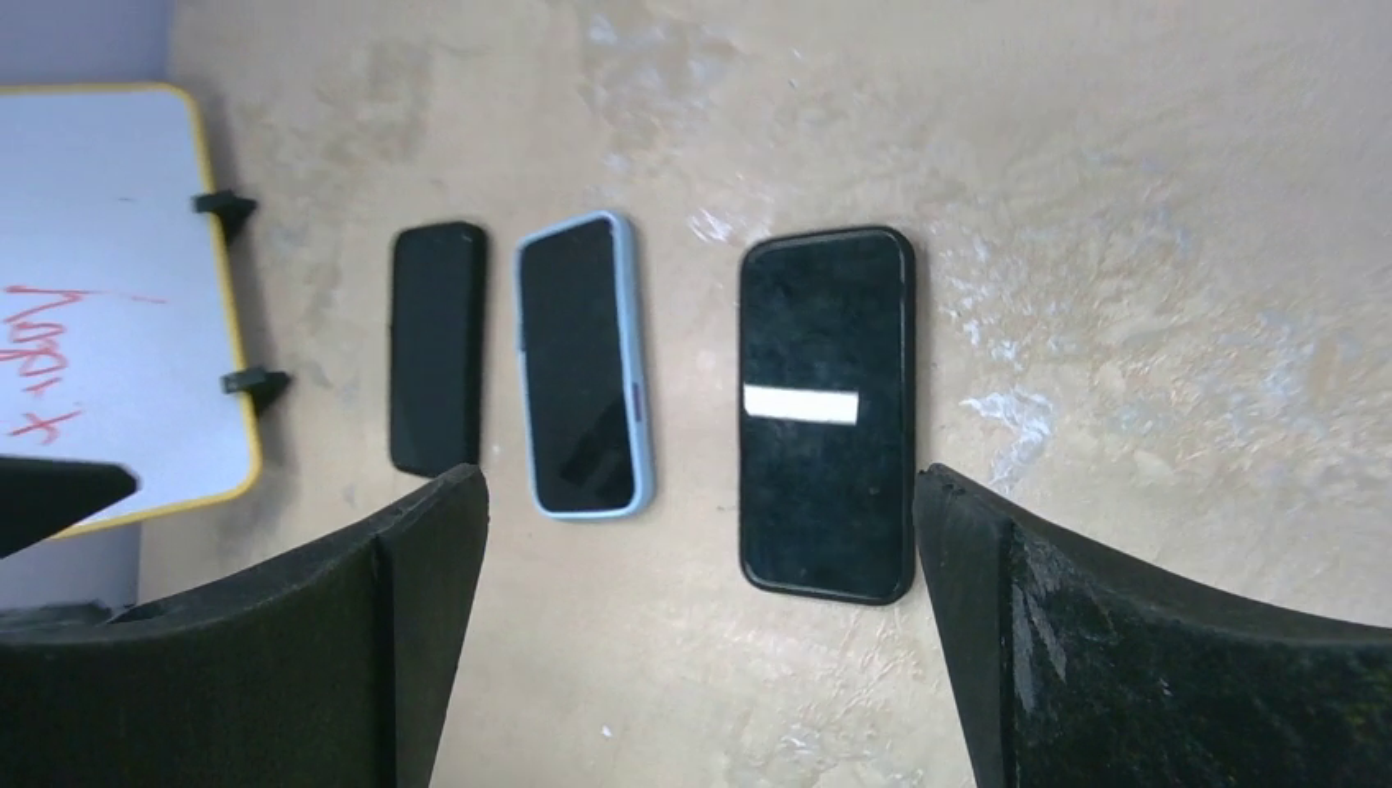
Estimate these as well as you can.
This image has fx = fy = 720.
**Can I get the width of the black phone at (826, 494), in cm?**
About 7.4 centimetres across.

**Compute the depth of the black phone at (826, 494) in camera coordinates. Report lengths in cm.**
It's roughly 29.3 centimetres from the lens.

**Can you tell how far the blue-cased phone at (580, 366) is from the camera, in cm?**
36.1 centimetres or so.

